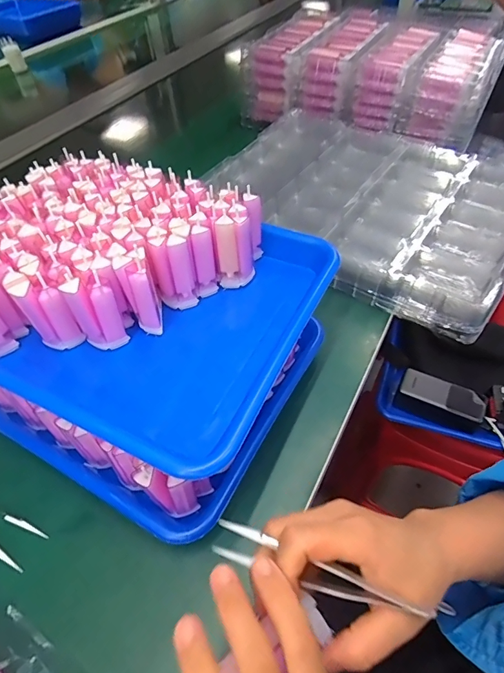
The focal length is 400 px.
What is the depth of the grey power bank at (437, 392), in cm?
63.2
